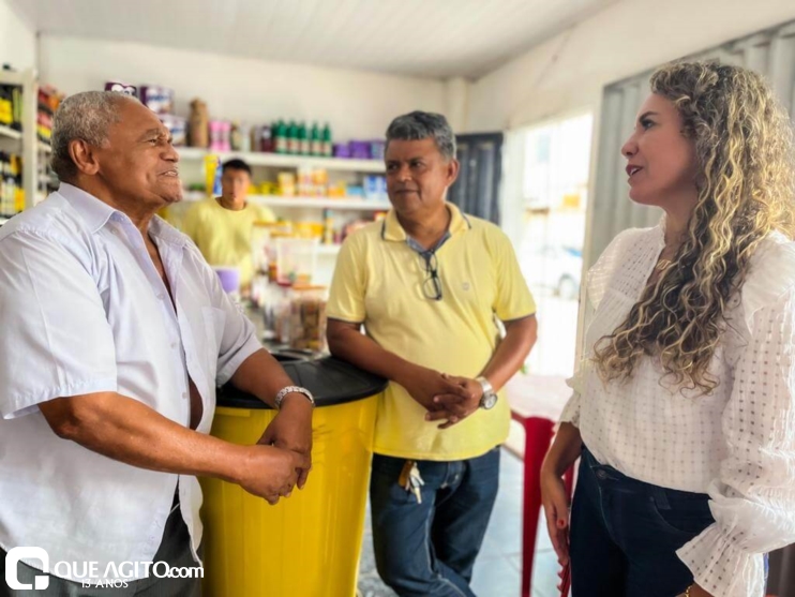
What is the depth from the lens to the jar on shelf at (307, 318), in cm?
192.6
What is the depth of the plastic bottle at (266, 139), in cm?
437.1
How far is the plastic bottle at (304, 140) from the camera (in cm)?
444.9
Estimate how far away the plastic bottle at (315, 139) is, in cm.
448.8
